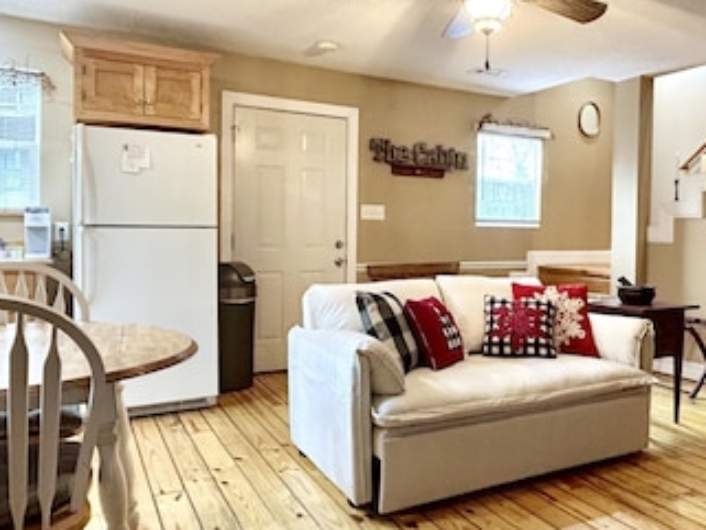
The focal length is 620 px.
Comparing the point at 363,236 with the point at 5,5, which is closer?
the point at 5,5

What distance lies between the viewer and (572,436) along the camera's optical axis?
274 cm

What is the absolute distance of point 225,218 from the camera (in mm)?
4714

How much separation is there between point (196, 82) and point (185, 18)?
380 mm

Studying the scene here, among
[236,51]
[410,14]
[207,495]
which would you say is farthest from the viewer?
[236,51]

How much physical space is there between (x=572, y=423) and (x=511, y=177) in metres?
3.49

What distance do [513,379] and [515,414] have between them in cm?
15

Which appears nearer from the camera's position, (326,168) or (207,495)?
(207,495)

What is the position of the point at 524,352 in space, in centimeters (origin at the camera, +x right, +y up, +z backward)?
(86, -44, -299)

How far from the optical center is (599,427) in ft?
9.18

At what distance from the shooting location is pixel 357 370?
245 centimetres

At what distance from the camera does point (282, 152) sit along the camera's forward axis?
4.86 metres

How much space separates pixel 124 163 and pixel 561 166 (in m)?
4.09

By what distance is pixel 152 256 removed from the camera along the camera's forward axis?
153 inches

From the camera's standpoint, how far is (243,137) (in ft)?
15.5

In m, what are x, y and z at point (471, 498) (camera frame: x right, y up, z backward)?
(0.52, -1.00, -2.64)

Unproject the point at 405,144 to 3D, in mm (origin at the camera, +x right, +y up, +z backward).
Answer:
(476, 1039, -5248)

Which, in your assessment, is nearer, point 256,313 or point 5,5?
point 5,5

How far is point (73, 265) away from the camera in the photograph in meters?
3.87

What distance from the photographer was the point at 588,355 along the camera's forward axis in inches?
120

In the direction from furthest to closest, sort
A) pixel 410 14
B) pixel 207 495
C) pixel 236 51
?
pixel 236 51 > pixel 410 14 > pixel 207 495

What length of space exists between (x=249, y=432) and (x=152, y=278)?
110 centimetres

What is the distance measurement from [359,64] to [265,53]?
0.70m
